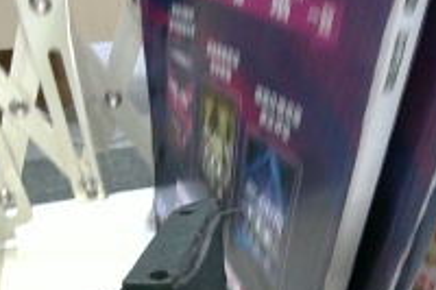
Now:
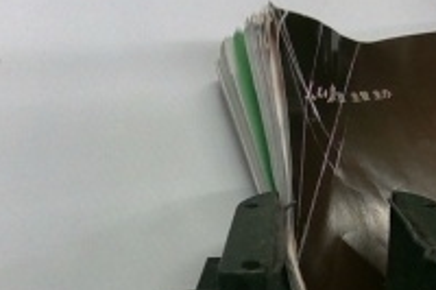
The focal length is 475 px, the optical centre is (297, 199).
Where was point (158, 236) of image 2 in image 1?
out of view
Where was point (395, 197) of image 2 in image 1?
on the gripper
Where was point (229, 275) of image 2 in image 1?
on the gripper
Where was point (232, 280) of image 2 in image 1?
on the gripper
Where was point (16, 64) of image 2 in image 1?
out of view
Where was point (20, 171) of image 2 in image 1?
out of view
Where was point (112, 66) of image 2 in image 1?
out of view
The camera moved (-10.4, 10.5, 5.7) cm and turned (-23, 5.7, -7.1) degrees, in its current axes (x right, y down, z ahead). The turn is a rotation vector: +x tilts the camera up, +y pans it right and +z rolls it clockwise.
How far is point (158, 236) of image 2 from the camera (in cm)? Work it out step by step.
Same point in image 1: out of view, so can't triangulate
Depth by eye ≈ 11.0 cm
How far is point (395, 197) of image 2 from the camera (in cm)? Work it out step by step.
Same point in image 1: it moves with the camera, so can't triangulate
Depth by eye ≈ 9.7 cm
